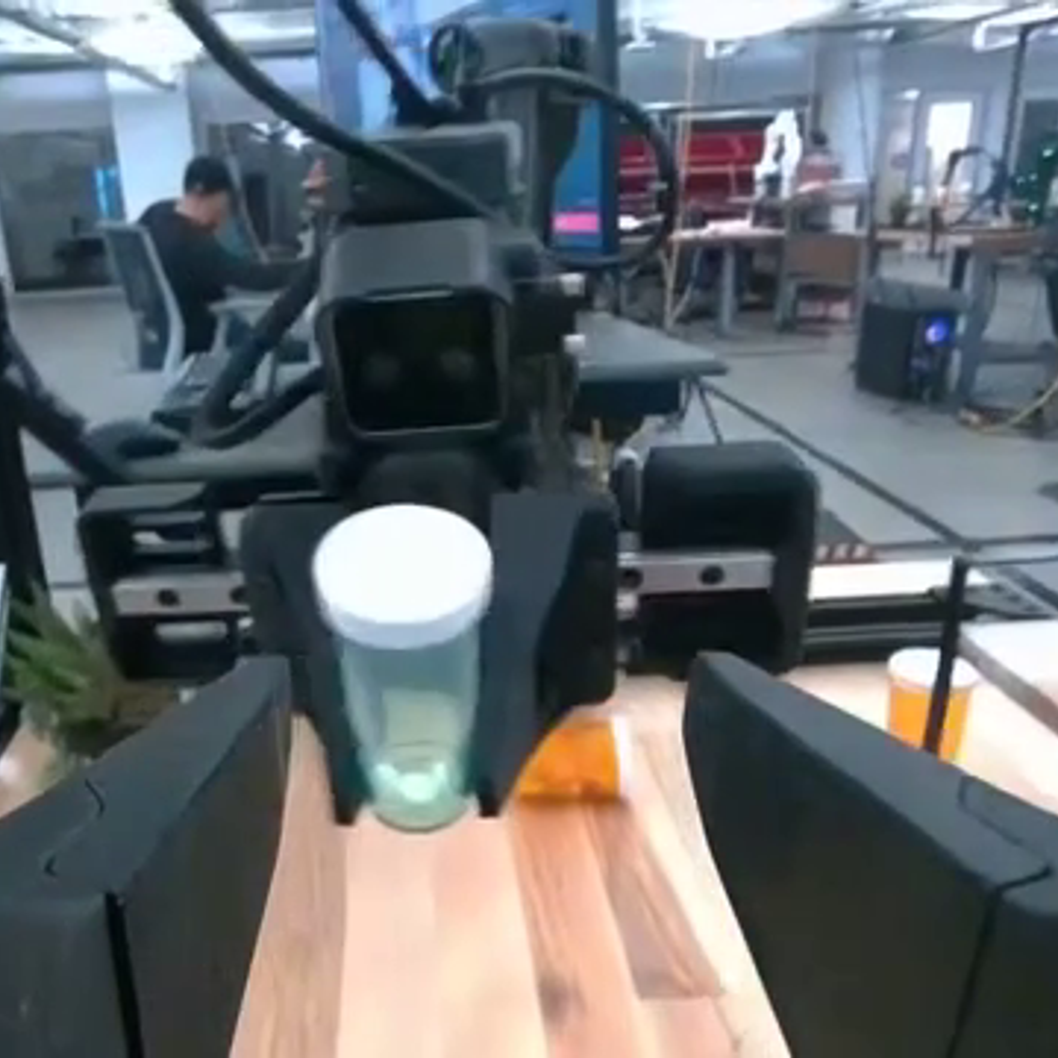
Can you tell how far the white cap near (x=401, y=559) is from the camera (inches)? No need to be exact.
Answer:
6 in.
The white cap near (x=401, y=559) — how wide is it in reality (inches)? No need to be exact.
Answer:
Close to 1 in.
